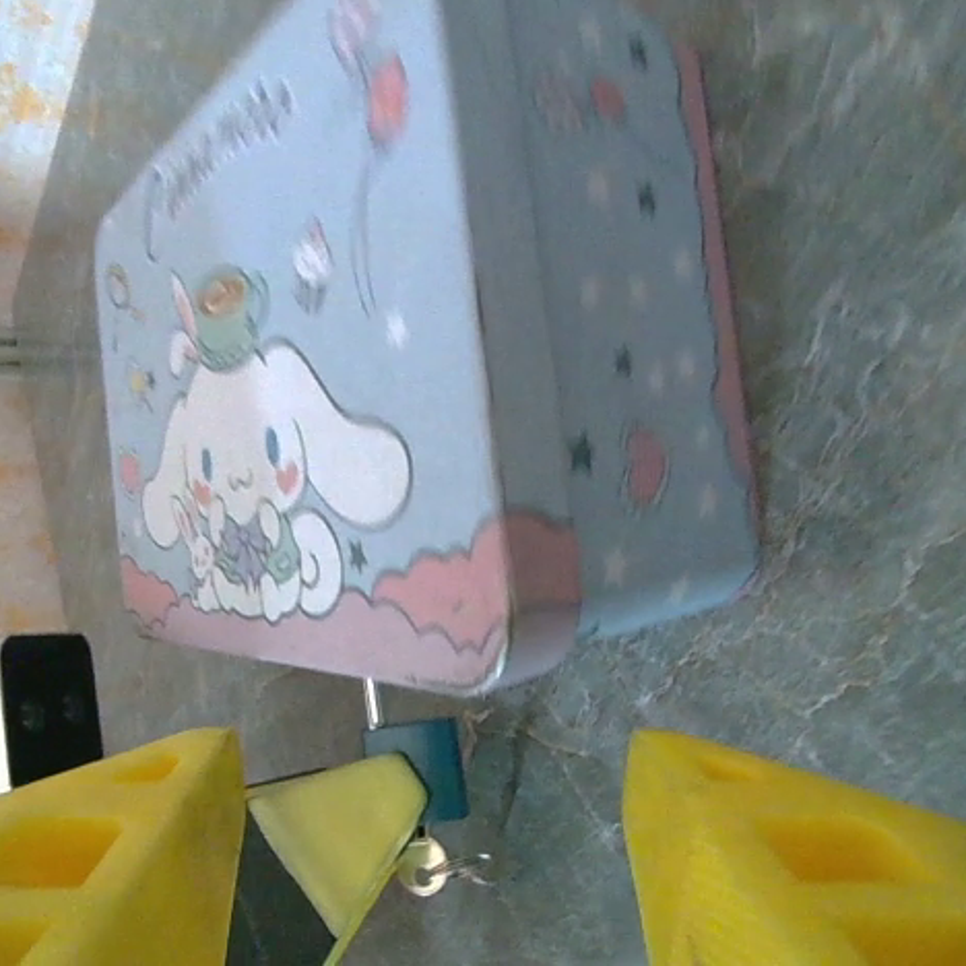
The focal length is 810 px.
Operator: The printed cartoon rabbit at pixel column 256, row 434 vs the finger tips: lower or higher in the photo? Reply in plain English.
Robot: In the photo, the printed cartoon rabbit at pixel column 256, row 434 appears higher than the finger tips.
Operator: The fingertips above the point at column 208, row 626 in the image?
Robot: No.
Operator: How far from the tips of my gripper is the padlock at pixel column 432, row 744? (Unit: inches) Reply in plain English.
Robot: About 4.5 inches from the padlock at pixel column 432, row 744.
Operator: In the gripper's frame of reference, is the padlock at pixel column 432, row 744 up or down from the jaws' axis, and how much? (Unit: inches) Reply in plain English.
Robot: The up/down move of the end effector in its own frame that lines it up with the padlock at pixel column 432, row 744 is 3.1 inches down.
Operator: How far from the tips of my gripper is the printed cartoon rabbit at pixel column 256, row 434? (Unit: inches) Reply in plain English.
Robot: About 3.9 inches from the printed cartoon rabbit at pixel column 256, row 434.
